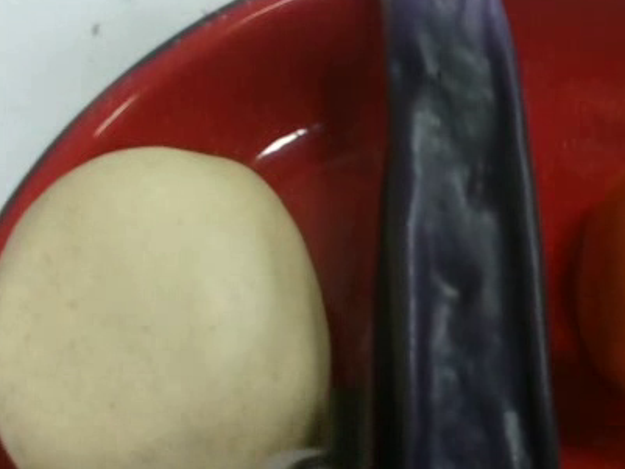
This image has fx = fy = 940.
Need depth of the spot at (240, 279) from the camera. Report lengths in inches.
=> 7.3 in
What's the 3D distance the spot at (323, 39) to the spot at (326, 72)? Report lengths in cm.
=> 1.0 cm
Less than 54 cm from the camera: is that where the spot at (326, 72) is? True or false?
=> true
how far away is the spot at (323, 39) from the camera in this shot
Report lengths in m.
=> 0.238 m
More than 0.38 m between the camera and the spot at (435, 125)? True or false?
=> false
